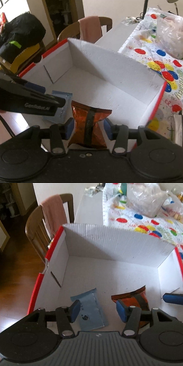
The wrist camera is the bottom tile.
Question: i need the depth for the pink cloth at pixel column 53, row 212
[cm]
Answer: 50.7 cm

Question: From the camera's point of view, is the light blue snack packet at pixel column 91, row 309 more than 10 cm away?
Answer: Yes

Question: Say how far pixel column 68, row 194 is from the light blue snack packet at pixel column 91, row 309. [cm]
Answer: 69.6 cm

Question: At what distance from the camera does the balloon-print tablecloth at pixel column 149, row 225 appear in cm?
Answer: 38.6 cm

